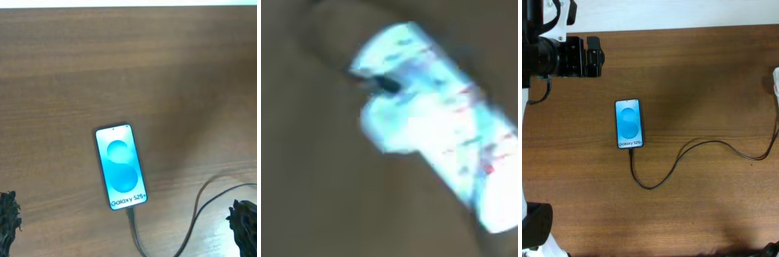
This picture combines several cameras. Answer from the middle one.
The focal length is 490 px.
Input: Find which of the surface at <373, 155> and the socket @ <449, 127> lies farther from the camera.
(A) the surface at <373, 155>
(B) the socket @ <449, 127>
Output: A
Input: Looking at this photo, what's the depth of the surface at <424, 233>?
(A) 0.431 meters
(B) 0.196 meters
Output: A
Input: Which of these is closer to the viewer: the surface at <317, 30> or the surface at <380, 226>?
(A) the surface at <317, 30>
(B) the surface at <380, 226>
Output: B
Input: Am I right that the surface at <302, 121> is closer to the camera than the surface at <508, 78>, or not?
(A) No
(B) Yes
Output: A
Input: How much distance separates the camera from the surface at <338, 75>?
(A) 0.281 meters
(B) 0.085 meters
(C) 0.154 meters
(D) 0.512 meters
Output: D
